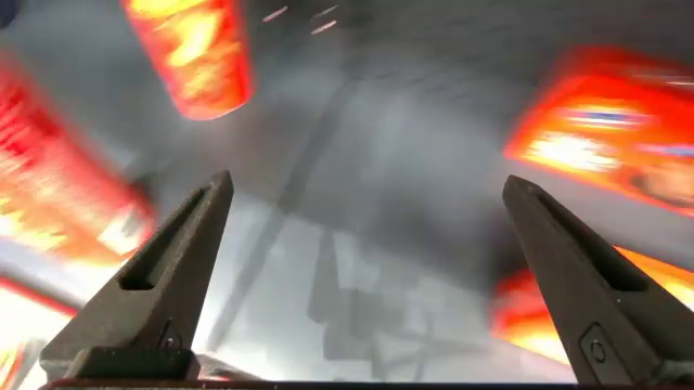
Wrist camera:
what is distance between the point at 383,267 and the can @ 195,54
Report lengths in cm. Close to 23.2cm.
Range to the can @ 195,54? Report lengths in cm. That's 29.2cm.
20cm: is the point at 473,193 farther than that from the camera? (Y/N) Y
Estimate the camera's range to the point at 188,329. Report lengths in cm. It's about 8.8cm away.
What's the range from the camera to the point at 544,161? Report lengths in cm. 32.2cm.
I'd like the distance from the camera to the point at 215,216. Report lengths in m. It's about 0.107m away.
